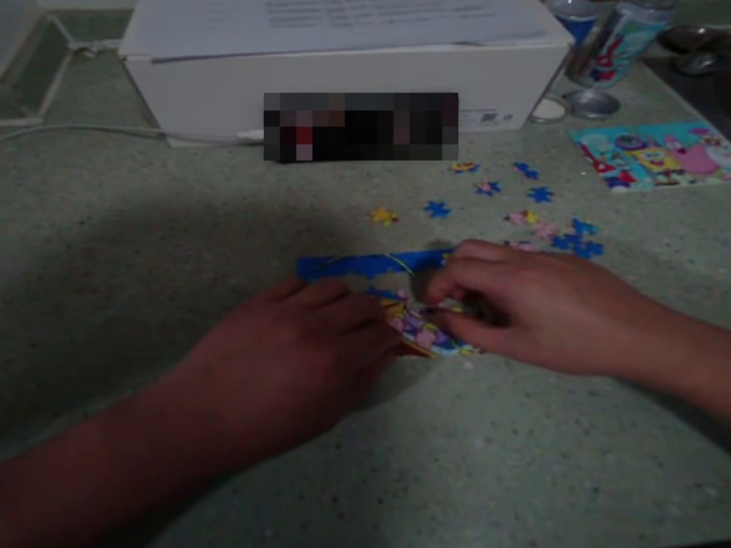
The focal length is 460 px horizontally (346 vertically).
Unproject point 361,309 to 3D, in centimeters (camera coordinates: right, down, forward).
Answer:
(-0.3, 2.4, 26.8)

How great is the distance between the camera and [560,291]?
25.6 cm

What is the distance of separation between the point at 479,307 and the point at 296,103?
0.860 feet

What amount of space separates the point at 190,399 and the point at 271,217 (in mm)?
192

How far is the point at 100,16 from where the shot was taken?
0.448 metres

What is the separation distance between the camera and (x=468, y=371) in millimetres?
320

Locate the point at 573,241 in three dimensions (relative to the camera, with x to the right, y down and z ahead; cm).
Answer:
(16.7, -3.6, 37.0)

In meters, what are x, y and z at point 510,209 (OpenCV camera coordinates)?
(0.123, -0.073, 0.383)

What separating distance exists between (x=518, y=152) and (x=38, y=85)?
0.490m

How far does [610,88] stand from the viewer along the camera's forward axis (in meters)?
0.467

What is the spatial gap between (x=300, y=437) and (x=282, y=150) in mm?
274

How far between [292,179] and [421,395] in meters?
0.241

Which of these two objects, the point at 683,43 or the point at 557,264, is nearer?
the point at 557,264

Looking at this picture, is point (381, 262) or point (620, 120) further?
point (620, 120)

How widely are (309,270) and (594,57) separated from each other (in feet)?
1.400

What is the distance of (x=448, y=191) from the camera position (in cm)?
38.9

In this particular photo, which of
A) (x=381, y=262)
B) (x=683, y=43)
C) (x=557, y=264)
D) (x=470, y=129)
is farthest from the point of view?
(x=683, y=43)

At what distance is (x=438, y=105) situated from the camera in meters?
0.367

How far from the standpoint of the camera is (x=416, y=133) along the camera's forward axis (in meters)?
0.375

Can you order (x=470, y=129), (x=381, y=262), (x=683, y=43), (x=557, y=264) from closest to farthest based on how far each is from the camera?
(x=557, y=264) → (x=381, y=262) → (x=470, y=129) → (x=683, y=43)

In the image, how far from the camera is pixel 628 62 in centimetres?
42.5

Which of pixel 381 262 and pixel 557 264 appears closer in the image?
pixel 557 264

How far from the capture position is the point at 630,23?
1.267 ft
